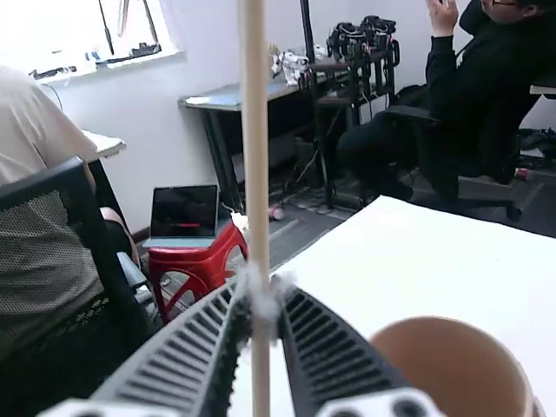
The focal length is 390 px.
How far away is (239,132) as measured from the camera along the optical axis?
236.6 cm

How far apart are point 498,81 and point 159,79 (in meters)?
1.653

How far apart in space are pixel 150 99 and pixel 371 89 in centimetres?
119.7

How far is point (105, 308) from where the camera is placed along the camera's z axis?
67.5 centimetres

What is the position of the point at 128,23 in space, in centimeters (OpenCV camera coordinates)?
(-80.6, -99.8, 210.6)

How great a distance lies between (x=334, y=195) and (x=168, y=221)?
122.6 cm

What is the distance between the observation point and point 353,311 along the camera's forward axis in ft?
1.600

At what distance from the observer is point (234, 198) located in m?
2.436

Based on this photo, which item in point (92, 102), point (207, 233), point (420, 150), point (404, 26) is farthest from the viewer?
point (404, 26)

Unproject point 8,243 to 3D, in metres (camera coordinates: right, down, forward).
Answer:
(-0.389, 0.049, 0.564)

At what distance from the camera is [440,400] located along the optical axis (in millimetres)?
220

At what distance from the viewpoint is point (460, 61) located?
1.446 meters

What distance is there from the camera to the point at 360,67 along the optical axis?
193.2cm

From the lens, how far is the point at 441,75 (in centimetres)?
145.0

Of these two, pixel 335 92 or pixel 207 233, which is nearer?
pixel 207 233

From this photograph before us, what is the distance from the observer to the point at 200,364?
8.9 cm

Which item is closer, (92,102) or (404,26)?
(92,102)

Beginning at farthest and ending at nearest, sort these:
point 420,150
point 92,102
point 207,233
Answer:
1. point 92,102
2. point 420,150
3. point 207,233

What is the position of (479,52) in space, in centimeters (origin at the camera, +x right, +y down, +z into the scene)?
(69.9, -54.8, 137.3)

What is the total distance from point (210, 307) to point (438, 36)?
1.561 metres

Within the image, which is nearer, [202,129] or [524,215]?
[524,215]

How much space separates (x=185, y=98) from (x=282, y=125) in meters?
0.635

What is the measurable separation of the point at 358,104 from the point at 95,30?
141.4 cm
